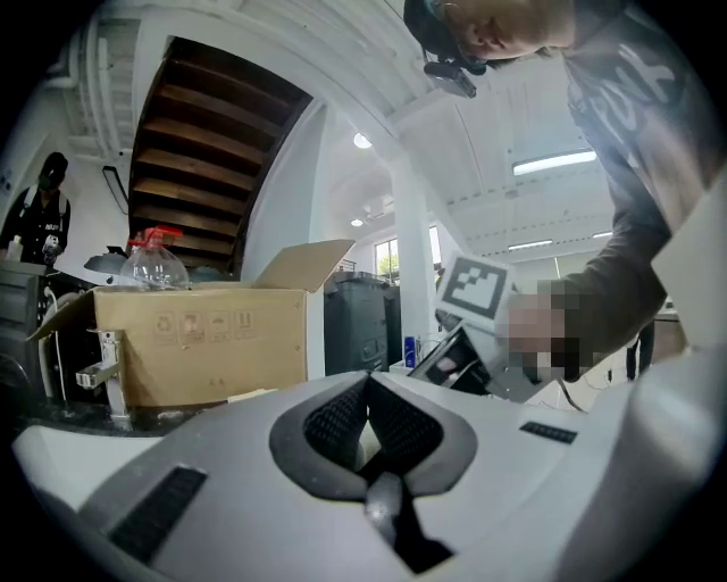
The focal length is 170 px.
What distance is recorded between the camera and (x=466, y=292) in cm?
15.1

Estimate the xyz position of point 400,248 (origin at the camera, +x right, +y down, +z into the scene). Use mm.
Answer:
(311, -371, 1484)

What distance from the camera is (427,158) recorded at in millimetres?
1808

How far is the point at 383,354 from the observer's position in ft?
3.954

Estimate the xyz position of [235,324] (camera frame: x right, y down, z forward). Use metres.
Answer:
(-0.305, 0.081, 0.343)

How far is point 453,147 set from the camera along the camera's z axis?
1.576m

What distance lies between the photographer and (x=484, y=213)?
2.883m

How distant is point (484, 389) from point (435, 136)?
7.765 ft

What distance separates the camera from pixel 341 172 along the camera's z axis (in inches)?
100.66

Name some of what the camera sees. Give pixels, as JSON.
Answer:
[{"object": "plastic bottle", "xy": [152, 256]}]

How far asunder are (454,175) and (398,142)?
1.180m

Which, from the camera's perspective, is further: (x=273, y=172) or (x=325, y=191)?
(x=273, y=172)

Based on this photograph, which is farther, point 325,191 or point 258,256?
point 258,256

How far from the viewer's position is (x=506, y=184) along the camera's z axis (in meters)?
2.020

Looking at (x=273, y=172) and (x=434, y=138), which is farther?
(x=273, y=172)

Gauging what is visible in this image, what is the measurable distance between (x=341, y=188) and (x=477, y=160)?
7.629 feet

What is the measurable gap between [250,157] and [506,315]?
6.525 ft

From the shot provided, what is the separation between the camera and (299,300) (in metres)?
0.468
